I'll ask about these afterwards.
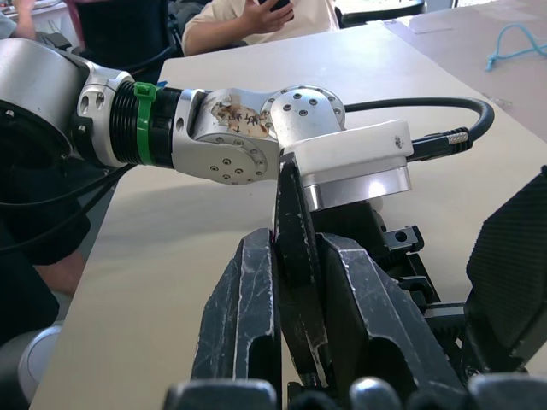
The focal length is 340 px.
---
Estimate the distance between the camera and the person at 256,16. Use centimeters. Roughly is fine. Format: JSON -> {"value_cm": 89}
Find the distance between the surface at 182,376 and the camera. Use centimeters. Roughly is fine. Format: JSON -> {"value_cm": 17}
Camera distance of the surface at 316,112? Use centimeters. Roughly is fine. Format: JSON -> {"value_cm": 20}
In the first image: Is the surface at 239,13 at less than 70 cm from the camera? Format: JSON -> {"value": false}
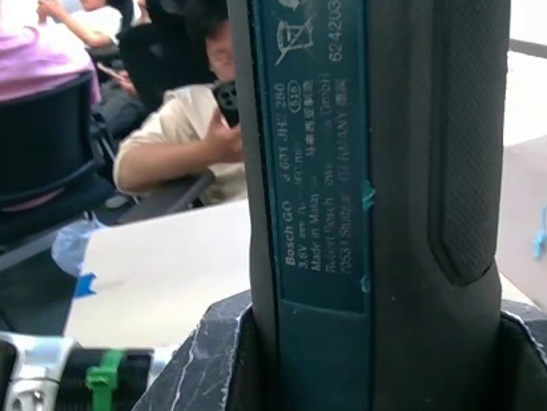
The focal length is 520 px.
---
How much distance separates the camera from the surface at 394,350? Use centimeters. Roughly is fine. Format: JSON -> {"value_cm": 6}
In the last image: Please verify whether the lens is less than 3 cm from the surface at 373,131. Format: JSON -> {"value": false}
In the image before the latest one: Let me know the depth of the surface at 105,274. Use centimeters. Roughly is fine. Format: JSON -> {"value_cm": 24}
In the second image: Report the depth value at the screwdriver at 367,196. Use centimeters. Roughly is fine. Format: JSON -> {"value_cm": 6}
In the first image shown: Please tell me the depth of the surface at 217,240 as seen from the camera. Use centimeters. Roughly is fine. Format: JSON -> {"value_cm": 25}
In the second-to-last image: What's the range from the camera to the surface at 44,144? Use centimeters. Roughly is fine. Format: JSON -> {"value_cm": 20}
